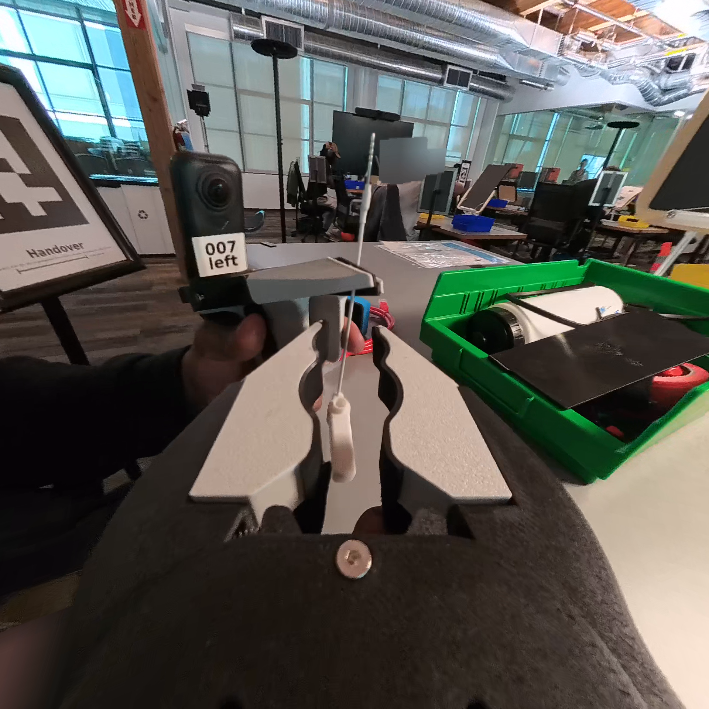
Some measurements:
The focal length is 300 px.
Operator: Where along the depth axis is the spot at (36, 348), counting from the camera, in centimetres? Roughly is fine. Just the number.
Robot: 180
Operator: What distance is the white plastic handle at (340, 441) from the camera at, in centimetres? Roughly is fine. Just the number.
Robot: 15
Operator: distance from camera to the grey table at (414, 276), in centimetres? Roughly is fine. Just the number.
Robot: 63
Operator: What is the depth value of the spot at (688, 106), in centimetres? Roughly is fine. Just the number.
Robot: 483
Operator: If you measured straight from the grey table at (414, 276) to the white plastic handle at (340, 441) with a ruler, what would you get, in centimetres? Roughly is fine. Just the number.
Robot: 55
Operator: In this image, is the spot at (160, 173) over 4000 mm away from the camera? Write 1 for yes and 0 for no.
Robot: 0
